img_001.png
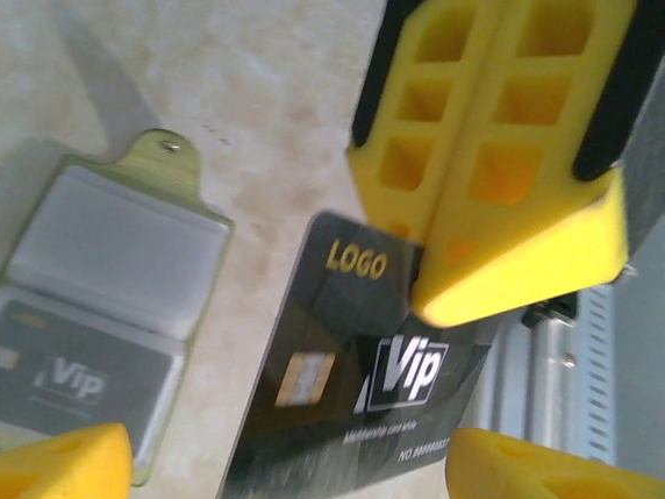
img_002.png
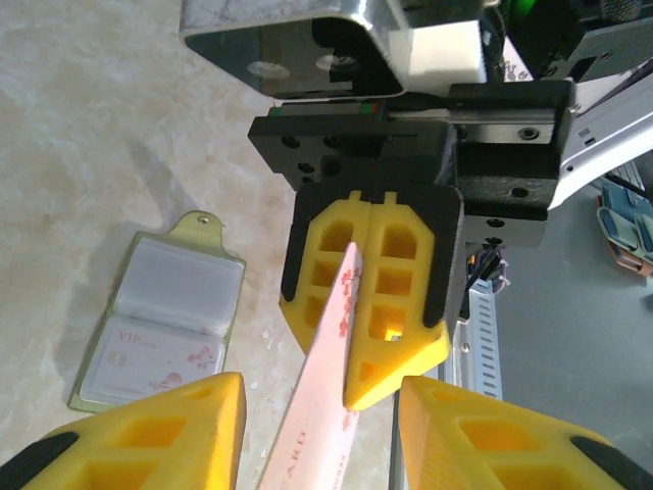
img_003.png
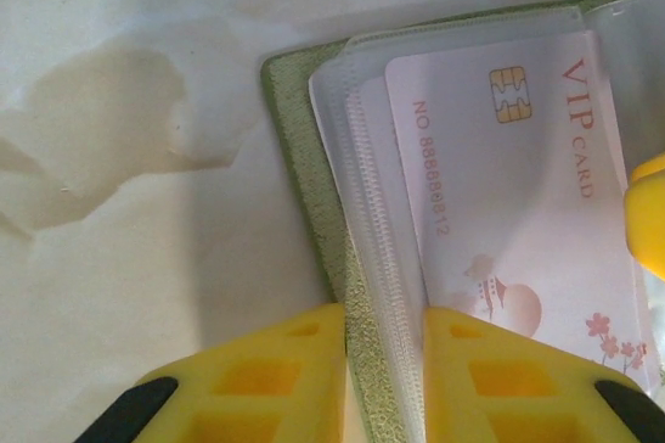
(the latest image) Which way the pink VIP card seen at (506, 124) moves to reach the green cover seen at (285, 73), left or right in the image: left.
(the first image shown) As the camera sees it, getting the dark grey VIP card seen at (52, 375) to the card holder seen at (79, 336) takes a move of 1.0cm to the right, 1.8cm up and 0.9cm forward.
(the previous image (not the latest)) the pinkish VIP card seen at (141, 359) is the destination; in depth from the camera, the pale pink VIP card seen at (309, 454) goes farther
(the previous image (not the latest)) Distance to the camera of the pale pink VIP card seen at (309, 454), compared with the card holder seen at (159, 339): closer.
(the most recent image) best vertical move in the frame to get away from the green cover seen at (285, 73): down
